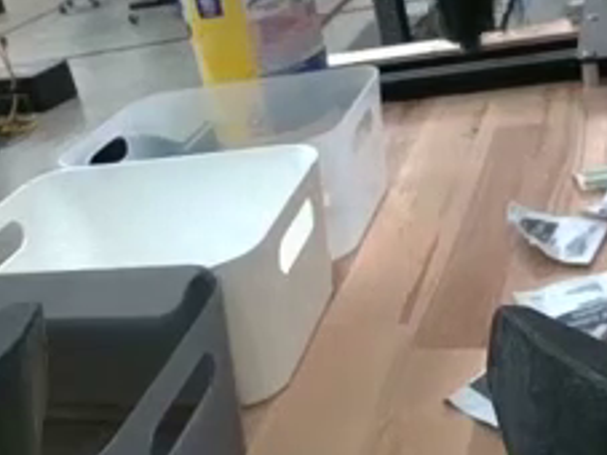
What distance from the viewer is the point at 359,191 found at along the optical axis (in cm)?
55.1

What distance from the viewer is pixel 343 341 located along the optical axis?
1.492 ft

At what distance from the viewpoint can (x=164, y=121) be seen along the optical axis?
2.199 ft

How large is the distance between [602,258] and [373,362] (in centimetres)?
14.0

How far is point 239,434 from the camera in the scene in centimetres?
38.0

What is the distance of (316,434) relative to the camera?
0.391 meters

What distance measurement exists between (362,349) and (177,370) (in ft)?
0.499

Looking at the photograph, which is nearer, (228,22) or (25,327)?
(25,327)

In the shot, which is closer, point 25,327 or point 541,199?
point 25,327

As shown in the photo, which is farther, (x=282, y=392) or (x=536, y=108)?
(x=536, y=108)

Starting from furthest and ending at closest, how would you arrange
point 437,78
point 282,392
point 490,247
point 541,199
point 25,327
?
point 437,78 → point 541,199 → point 490,247 → point 282,392 → point 25,327

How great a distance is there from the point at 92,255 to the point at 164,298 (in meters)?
0.186

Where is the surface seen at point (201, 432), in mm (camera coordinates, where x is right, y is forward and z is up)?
(-40, 338, -80)

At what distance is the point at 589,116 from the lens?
653 millimetres

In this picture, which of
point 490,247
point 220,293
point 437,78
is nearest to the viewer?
point 220,293

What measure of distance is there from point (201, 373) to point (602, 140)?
14.82 inches

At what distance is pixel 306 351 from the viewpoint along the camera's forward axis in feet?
1.488

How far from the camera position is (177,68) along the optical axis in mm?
4514

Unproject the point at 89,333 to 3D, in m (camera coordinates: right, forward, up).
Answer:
(-0.102, 0.404, -0.050)

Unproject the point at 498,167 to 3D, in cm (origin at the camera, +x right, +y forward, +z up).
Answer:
(13.2, 61.0, 4.2)

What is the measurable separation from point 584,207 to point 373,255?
127 millimetres

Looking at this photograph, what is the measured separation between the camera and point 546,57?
744 mm
